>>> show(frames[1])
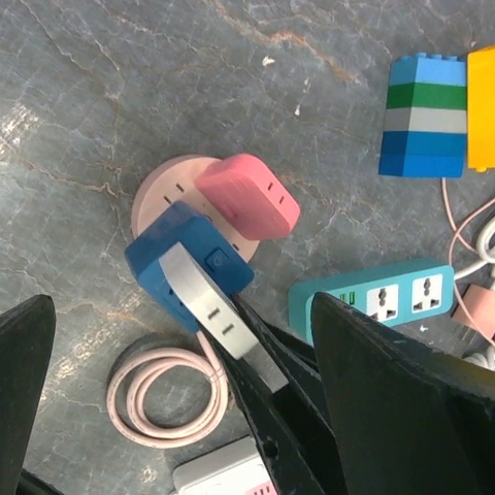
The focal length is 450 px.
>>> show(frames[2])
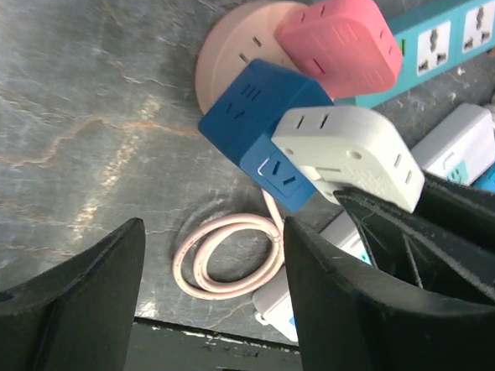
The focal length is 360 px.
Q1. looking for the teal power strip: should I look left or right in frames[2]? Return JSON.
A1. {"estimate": "right"}

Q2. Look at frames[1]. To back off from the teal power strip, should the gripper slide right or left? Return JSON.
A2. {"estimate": "left"}

